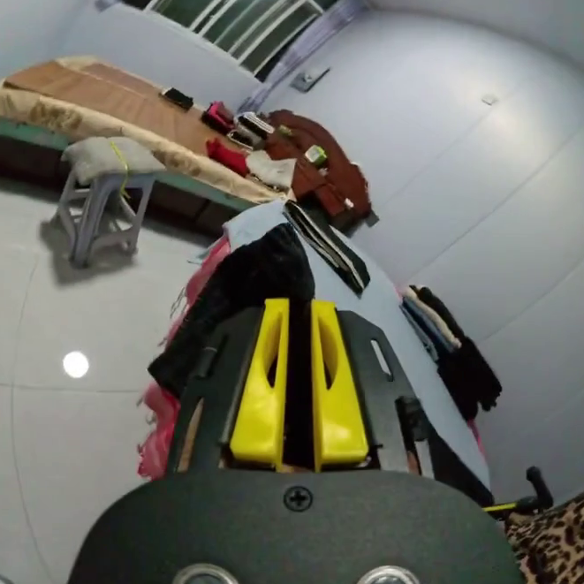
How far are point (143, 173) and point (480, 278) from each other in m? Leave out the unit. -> 2.00
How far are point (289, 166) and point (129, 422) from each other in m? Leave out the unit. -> 2.25
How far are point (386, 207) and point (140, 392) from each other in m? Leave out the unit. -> 1.99
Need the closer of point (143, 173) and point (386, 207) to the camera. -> point (143, 173)
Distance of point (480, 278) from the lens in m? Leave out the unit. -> 1.31
